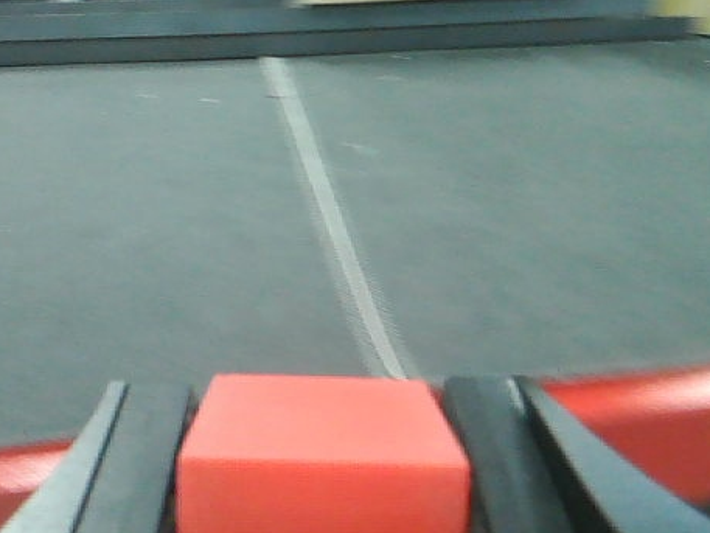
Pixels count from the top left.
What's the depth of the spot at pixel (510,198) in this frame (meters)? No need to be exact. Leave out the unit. 0.83
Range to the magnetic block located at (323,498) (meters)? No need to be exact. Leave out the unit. 0.09
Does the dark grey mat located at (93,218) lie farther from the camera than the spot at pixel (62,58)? No.
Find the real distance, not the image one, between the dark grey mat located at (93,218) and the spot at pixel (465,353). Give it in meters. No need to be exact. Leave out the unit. 0.40
